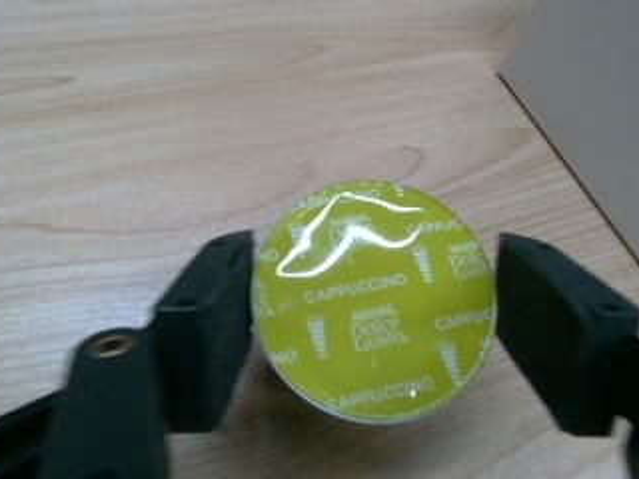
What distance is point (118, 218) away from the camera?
5.30 inches

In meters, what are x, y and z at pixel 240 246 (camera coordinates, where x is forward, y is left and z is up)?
(0.089, 0.016, -0.001)

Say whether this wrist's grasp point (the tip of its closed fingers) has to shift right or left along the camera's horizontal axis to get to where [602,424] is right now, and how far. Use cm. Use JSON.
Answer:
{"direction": "right", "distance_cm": 3.3}

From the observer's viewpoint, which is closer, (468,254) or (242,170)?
(468,254)

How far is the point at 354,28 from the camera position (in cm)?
19.3

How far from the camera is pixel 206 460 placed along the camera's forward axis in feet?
0.345

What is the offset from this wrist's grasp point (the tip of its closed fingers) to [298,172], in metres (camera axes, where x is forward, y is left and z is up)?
(0.037, 0.020, 0.031)

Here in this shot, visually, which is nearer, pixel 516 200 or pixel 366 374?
pixel 366 374

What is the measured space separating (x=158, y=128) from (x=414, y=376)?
124 mm

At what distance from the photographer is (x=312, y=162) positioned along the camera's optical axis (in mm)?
153

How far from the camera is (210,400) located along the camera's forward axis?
71mm

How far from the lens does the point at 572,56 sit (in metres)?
0.151

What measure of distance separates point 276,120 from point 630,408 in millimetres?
135

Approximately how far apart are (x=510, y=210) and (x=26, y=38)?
7.55 inches

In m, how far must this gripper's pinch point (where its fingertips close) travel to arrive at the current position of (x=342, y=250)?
0.034

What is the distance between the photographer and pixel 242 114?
0.527 feet

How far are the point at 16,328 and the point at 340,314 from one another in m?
0.093

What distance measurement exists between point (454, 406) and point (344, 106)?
113mm

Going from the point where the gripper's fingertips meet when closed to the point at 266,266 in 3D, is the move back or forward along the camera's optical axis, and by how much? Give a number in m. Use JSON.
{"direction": "back", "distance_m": 0.033}

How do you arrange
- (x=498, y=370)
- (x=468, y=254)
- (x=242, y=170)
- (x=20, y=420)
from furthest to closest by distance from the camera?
(x=242, y=170), (x=498, y=370), (x=468, y=254), (x=20, y=420)

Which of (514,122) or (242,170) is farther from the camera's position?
(514,122)

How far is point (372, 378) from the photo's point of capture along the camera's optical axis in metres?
0.073

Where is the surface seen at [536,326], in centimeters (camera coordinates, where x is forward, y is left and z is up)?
(7.7, -3.9, -1.6)

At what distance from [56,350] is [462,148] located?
14.7 cm

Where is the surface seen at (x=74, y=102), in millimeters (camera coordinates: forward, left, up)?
(155, 86, 48)

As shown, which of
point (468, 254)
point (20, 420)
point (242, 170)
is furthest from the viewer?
point (242, 170)

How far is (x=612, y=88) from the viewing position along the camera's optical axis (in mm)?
140
